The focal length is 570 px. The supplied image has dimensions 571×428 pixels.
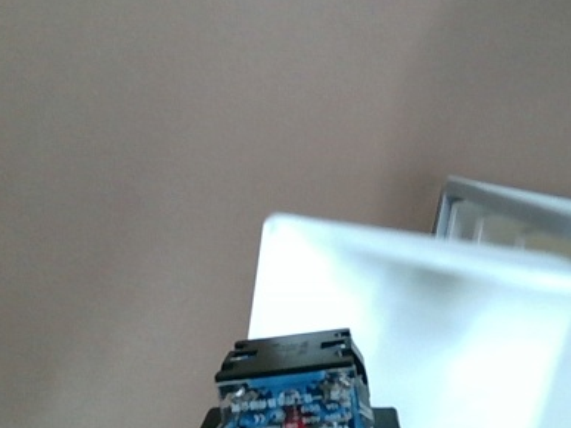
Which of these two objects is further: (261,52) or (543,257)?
(261,52)

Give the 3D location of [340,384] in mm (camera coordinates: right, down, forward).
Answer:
(13, 41, 136)

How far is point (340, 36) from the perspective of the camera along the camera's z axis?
1.408ft

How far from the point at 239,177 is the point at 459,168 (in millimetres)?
173

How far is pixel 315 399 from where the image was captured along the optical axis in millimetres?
136

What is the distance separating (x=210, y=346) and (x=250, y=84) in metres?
0.209

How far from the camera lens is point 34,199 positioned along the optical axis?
1.481 ft

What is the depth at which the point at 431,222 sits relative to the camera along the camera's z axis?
1.475 ft

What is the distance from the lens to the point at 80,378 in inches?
18.64

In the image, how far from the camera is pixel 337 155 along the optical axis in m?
0.443

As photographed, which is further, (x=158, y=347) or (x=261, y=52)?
(x=158, y=347)

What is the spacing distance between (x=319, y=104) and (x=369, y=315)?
0.771 feet

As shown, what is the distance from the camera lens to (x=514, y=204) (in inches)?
11.46

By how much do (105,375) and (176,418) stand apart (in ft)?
0.221

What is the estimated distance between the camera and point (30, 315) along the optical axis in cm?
46.6

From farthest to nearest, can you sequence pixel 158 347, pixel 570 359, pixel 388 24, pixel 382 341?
pixel 158 347, pixel 388 24, pixel 382 341, pixel 570 359

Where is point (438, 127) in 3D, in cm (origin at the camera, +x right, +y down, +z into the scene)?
(12.0, -6.7, 43.8)
